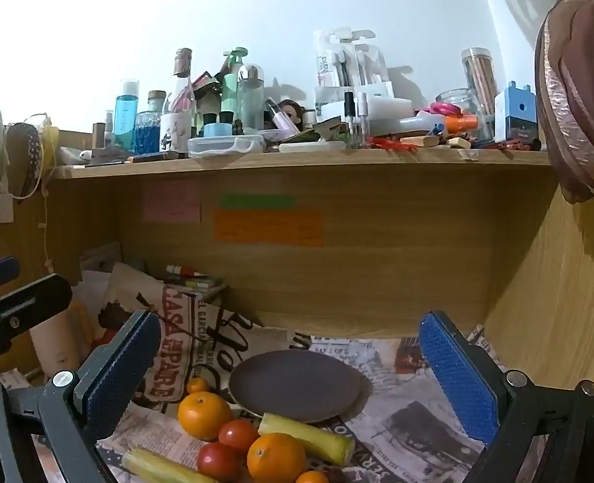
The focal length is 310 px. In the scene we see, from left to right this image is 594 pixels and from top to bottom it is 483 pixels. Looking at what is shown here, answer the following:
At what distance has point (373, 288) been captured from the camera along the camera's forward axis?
0.537 meters

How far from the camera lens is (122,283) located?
0.486m

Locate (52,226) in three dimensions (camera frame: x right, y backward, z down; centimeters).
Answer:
(-44.9, -43.1, -2.2)

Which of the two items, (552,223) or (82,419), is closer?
(82,419)

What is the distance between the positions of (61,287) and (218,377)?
15.54 inches

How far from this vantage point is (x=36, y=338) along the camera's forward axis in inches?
14.06

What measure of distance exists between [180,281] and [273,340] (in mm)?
213

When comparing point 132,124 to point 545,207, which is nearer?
point 545,207

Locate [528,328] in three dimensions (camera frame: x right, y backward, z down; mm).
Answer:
(316, -319, 123)

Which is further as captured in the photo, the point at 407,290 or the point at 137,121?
the point at 407,290

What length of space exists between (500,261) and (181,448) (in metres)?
0.547

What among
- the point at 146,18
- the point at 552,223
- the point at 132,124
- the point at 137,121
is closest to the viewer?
the point at 552,223

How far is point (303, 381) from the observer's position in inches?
17.76

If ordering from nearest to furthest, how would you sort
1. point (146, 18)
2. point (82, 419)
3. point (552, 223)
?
point (82, 419), point (552, 223), point (146, 18)

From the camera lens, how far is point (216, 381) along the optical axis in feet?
1.462

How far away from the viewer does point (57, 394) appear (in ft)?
0.171

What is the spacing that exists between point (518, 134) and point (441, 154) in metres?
0.145

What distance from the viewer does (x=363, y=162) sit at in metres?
0.294

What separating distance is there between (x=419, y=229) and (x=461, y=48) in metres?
0.360

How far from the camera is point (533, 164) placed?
25.1cm

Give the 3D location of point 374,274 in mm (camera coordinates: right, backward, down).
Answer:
(138, -532, 59)

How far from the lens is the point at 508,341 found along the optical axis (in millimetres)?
371

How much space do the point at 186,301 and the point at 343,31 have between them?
52.3cm
